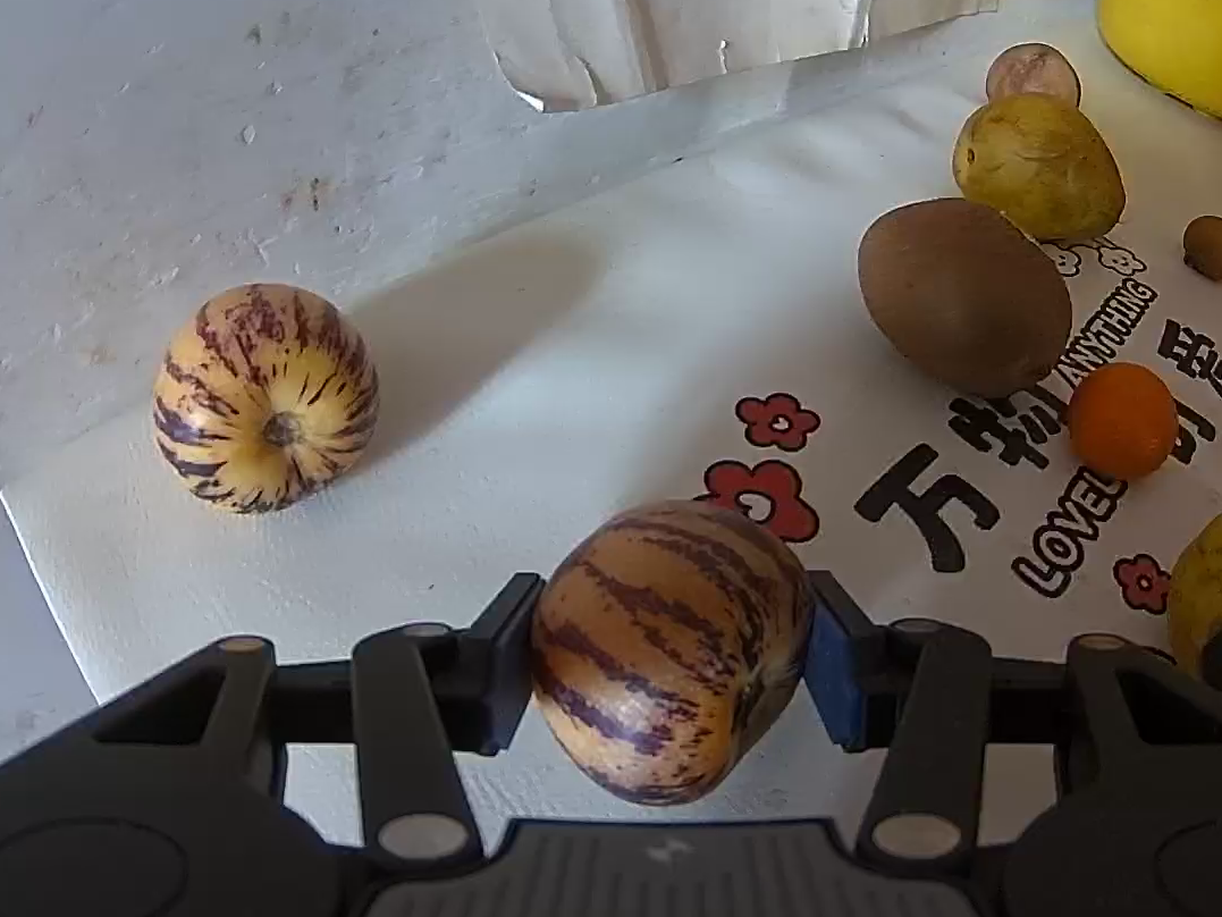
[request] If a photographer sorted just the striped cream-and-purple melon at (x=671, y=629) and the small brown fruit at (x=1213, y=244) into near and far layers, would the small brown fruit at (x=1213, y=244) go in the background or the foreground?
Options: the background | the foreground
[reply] the background
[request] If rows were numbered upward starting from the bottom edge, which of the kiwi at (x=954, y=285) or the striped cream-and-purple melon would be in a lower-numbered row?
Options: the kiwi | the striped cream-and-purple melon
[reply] the striped cream-and-purple melon
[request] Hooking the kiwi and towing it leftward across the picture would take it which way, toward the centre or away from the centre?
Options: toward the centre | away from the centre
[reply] toward the centre
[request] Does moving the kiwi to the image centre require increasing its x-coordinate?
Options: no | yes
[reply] no
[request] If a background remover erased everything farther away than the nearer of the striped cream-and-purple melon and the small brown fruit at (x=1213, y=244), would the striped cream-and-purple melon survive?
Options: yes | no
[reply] yes
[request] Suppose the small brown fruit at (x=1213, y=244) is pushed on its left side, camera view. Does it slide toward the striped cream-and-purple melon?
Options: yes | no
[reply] no
